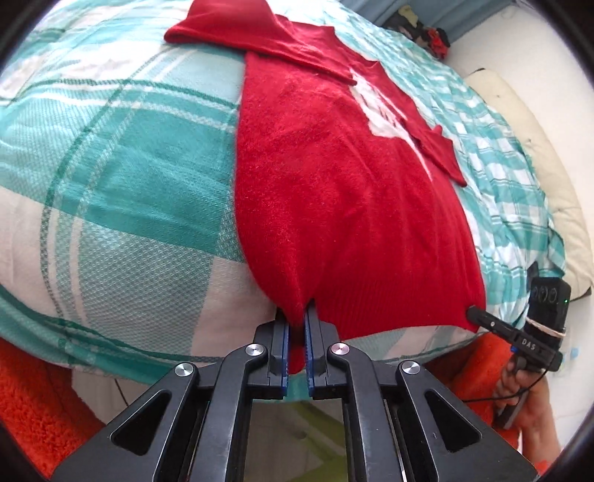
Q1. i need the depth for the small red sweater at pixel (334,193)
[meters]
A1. That's 0.128 m.

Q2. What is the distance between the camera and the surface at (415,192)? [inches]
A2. It's roughly 7.1 in from the lens.

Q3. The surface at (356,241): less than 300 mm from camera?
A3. yes

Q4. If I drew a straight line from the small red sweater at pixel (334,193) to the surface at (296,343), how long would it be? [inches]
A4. 3.3 in

